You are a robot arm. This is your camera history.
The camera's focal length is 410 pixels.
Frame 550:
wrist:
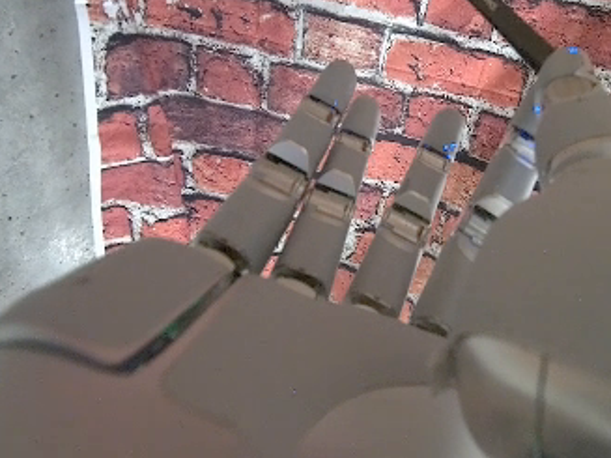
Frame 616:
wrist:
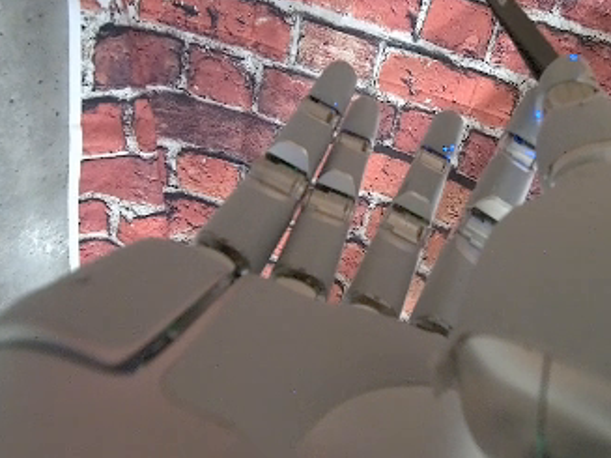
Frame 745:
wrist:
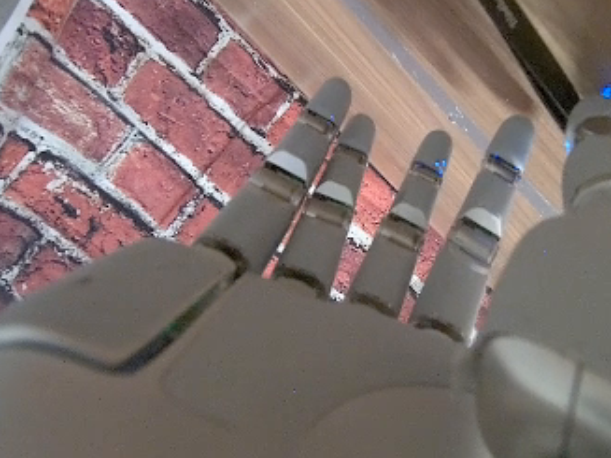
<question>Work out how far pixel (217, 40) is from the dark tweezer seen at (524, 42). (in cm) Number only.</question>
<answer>43.0</answer>
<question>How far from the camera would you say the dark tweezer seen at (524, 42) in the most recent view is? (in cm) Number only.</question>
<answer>12.2</answer>
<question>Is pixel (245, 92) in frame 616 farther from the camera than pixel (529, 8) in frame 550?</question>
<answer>Yep.</answer>
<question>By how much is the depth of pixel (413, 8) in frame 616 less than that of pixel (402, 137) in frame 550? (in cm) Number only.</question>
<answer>8.7</answer>
